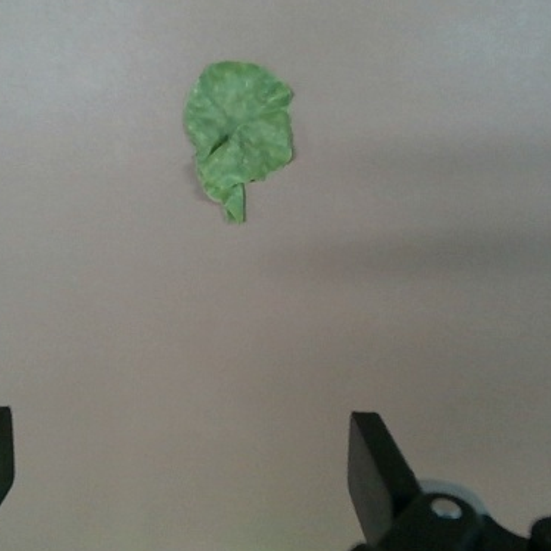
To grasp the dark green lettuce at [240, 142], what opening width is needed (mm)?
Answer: 106 mm
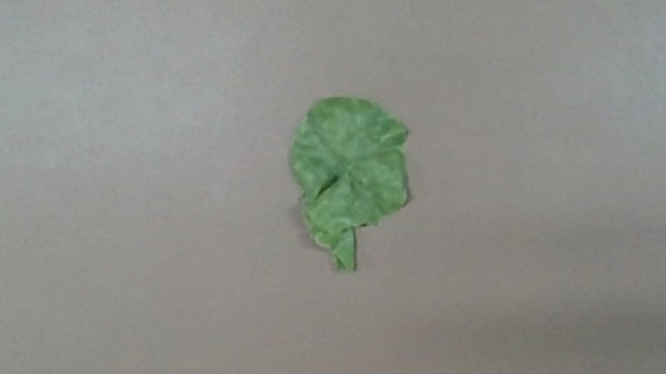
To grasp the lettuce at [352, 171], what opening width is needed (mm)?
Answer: 93 mm
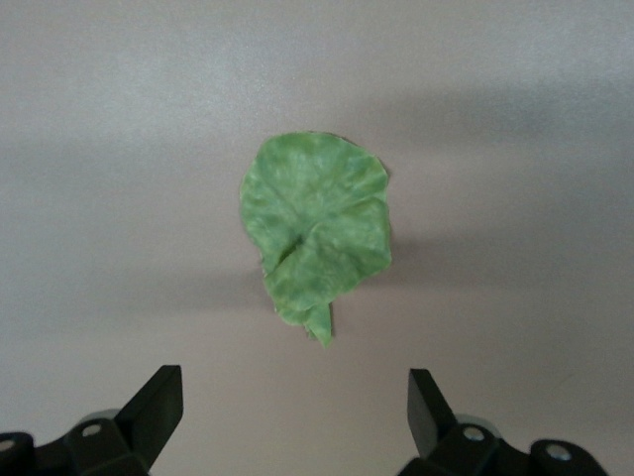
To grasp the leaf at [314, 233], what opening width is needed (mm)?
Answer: 94 mm
